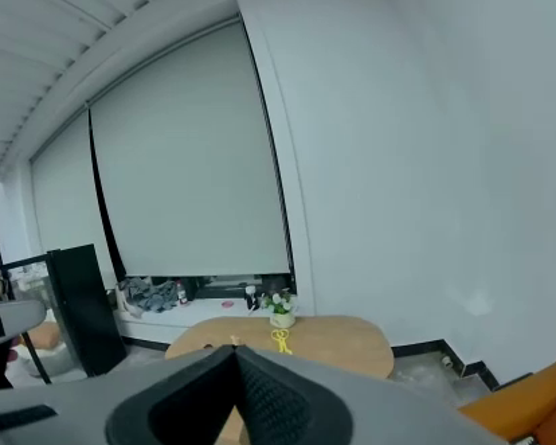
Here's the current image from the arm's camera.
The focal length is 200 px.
[INFO] sensor-to-point <208, 172> distance: 1.3 meters
[INFO] line length point <104, 120> to the table near <340, 346>: 2.5 meters
[INFO] estimated depth of the table near <340, 346>: 0.8 meters
[INFO] greater camera distance (point <186, 316>, point <408, 315>): point <186, 316>
